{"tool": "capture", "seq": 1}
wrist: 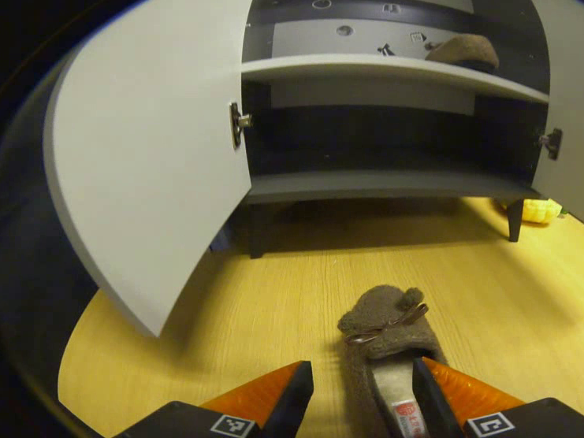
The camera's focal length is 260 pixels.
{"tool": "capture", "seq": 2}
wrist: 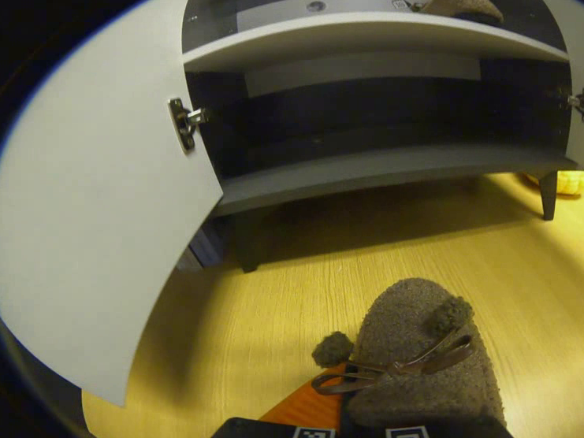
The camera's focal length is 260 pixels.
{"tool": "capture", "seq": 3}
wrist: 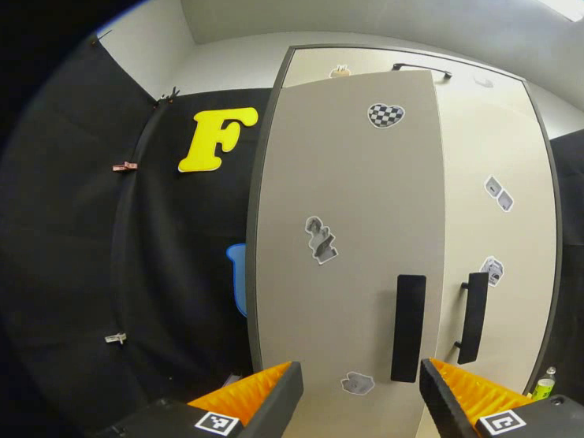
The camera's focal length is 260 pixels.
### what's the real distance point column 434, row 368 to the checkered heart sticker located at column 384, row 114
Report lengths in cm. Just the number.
30.1

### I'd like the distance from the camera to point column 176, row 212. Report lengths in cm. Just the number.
90.3

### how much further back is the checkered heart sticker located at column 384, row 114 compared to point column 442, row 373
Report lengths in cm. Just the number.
18.1

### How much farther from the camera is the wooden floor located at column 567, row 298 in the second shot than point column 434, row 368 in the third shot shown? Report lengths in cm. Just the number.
3.8

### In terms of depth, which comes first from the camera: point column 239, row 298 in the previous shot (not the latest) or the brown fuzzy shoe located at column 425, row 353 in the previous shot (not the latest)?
brown fuzzy shoe located at column 425, row 353 in the previous shot (not the latest)

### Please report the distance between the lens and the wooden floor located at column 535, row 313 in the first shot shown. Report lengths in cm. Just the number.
19.4

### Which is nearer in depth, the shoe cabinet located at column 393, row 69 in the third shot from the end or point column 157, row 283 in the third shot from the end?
point column 157, row 283 in the third shot from the end

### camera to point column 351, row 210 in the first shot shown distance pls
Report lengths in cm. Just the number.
51.5

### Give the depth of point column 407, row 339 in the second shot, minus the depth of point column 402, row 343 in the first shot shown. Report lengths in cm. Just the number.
-5.8

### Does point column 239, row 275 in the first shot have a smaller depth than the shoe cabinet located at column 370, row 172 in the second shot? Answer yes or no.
No

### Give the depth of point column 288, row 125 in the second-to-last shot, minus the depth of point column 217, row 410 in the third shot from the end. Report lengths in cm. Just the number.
39.1

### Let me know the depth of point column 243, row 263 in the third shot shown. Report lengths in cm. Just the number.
89.5

